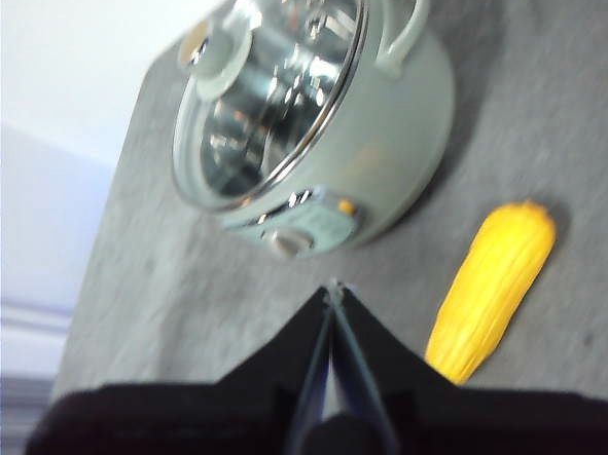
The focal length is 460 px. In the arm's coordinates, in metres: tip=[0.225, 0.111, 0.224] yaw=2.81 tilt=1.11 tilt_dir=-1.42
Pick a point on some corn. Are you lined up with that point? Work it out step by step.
Corn: pixel (512, 241)
Spot straight below the gripper: (590, 396)
Offset right in the image ≈ -0.012 m
Offset up in the image ≈ 0.091 m
Image right, in the arm's axes = (cos(yaw), sin(yaw)) = (cos(2.81), sin(2.81)) = (-0.946, 0.326)
Image up, in the arm's axes = (-sin(yaw), cos(yaw)) = (-0.326, -0.946)
Move = offset right * image right + offset up * image up = -0.012 * (-0.946, 0.326) + 0.091 * (-0.326, -0.946) = (-0.018, -0.090) m
Target = tip + move = (0.225, 0.111) + (-0.018, -0.090) = (0.207, 0.021) m
Distance to move = sqrt((-0.018)^2 + (-0.090)^2) = 0.092 m
Lined up (within 0.02 m)? 0.092 >= 0.02, so no
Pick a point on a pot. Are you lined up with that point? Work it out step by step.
Pot: pixel (346, 64)
Spot straight below the gripper: (590, 396)
Offset right in the image ≈ -0.053 m
Offset up in the image ≈ 0.190 m
Image right, in the arm's axes = (cos(yaw), sin(yaw)) = (cos(2.81), sin(2.81)) = (-0.946, 0.326)
Image up, in the arm's axes = (-sin(yaw), cos(yaw)) = (-0.326, -0.946)
Move = offset right * image right + offset up * image up = -0.053 * (-0.946, 0.326) + 0.190 * (-0.326, -0.946) = (-0.012, -0.197) m
Target = tip + move = (0.225, 0.111) + (-0.012, -0.197) = (0.213, -0.086) m
Distance to move = sqrt((-0.012)^2 + (-0.197)^2) = 0.197 m
Lined up (within 0.02 m)? 0.197 >= 0.02, so no
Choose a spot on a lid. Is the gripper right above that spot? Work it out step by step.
Lid: pixel (273, 77)
Spot straight below the gripper: (590, 396)
Offset right in the image ≈ -0.181 m
Offset up in the image ≈ 0.299 m
Image right, in the arm's axes = (cos(yaw), sin(yaw)) = (cos(2.81), sin(2.81)) = (-0.946, 0.326)
Image up, in the arm's axes = (-sin(yaw), cos(yaw)) = (-0.326, -0.946)
Move = offset right * image right + offset up * image up = -0.181 * (-0.946, 0.326) + 0.299 * (-0.326, -0.946) = (0.074, -0.342) m
Target = tip + move = (0.225, 0.111) + (0.074, -0.342) = (0.299, -0.231) m
Distance to move = sqrt(0.074^2 + (-0.342)^2) = 0.350 m
Lined up (within 0.02 m)? 0.350 >= 0.02, so no
